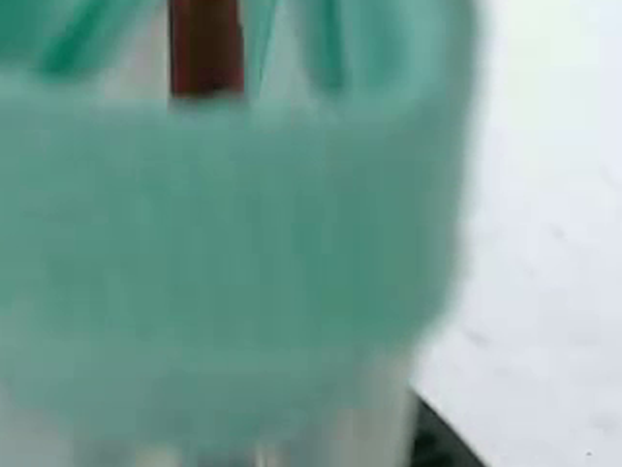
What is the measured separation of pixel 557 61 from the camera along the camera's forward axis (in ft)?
1.537

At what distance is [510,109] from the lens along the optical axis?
43.2 cm

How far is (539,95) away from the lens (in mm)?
441

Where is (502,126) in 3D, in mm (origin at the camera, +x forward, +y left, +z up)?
(420, -89, 50)

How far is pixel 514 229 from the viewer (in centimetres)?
36.3

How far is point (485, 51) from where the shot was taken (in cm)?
45.9

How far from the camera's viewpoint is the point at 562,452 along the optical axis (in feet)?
0.926

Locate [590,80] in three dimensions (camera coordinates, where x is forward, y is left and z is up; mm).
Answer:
(453, -138, 77)

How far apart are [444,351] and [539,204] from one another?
95 mm

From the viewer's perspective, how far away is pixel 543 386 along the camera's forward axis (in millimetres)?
302

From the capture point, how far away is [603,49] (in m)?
0.478
